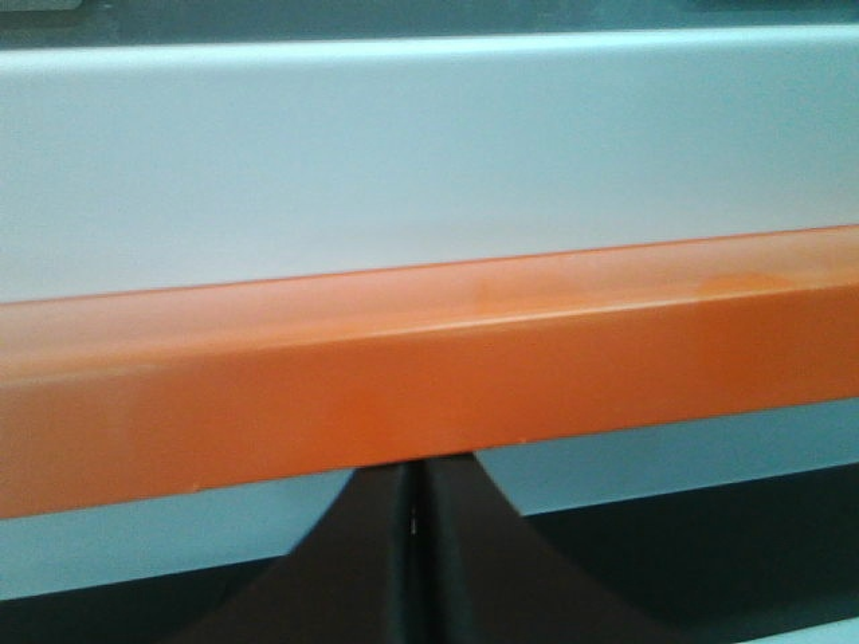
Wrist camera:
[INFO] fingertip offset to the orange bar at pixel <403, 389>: left by 0.2 centimeters, up by 2.5 centimeters and back by 1.8 centimeters
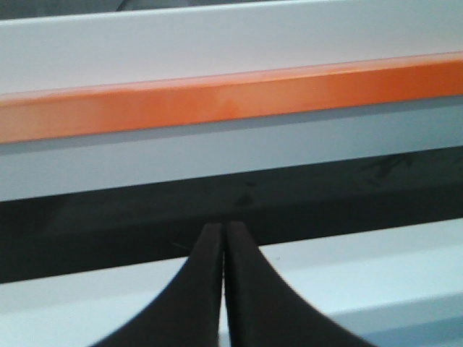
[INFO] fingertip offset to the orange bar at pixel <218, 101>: left by 0.2 centimeters, up by 2.9 centimeters and forward by 9.3 centimeters
